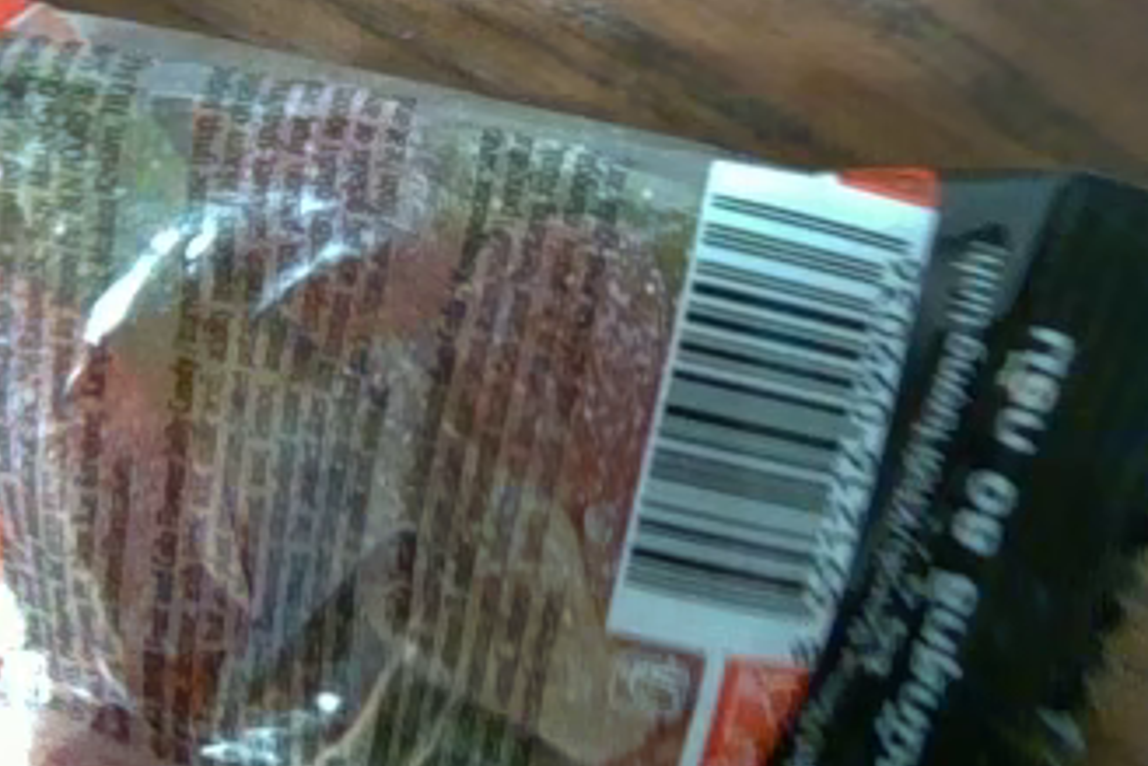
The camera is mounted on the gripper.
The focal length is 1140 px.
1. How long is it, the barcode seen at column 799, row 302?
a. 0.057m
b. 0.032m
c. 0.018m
b
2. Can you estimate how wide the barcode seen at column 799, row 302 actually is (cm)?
1.5cm.
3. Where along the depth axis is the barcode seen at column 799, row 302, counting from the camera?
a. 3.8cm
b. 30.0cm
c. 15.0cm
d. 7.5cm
d
